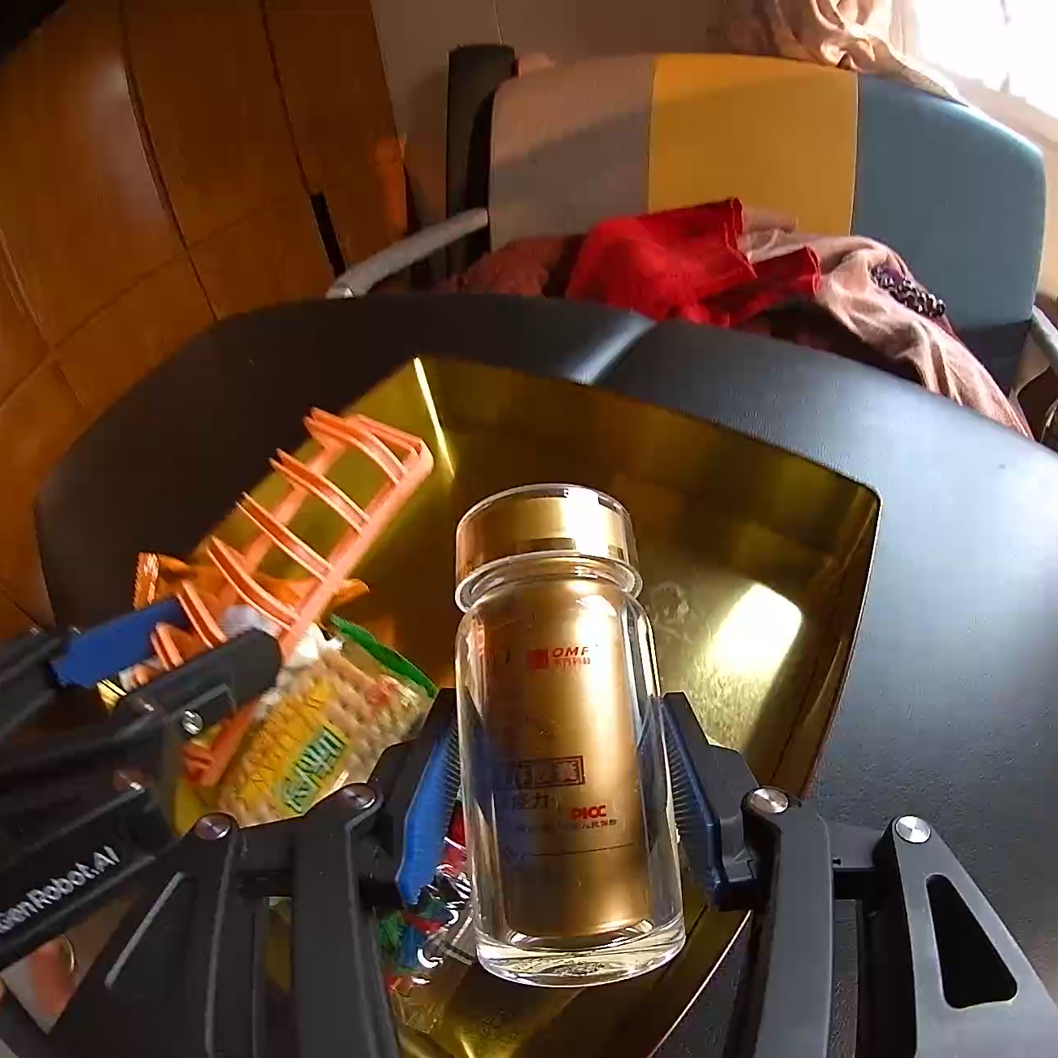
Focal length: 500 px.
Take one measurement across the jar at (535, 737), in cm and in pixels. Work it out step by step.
True span ≈ 4.2 cm
Opposite edges: (460, 744), (662, 726)
Span in the image = √((662 - 460)² + (744 - 726)²) = 203 px
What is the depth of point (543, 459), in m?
0.290
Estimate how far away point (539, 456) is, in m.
0.292
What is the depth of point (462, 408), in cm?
30.6
